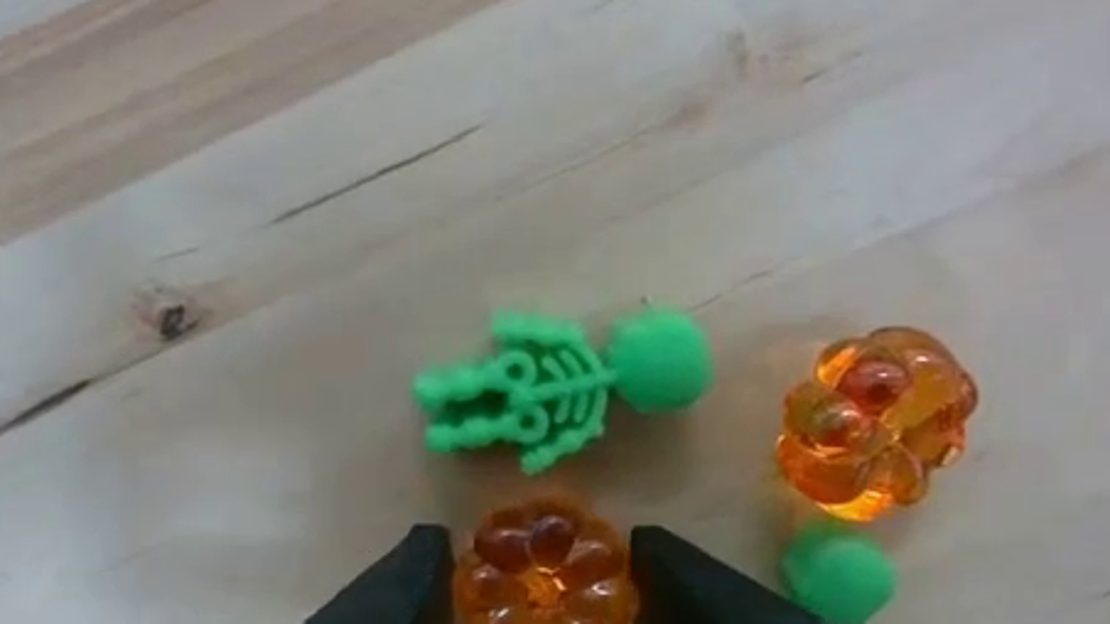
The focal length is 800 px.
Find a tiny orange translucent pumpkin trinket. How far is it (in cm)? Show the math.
Position in the image: (880, 409)
Edge pixels: (809, 496), (942, 345)
Size in the image = √((942 - 809)² + (496 - 345)²) = 201 px
Physical size ≈ 2.2 cm
Depth = focal length · physical size / size in the image = 800 · 2.2 / 201 = 8.8 cm
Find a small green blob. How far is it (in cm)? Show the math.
Position in the image: (836, 568)
Edge pixels: (792, 545), (885, 604)
Size in the image = √((885 - 792)² + (604 - 545)²) = 110 px
Physical size ≈ 1.3 cm
Depth = focal length · physical size / size in the image = 800 · 1.3 / 110 = 9.5 cm
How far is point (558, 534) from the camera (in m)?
0.093
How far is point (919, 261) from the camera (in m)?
0.086
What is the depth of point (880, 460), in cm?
8.8
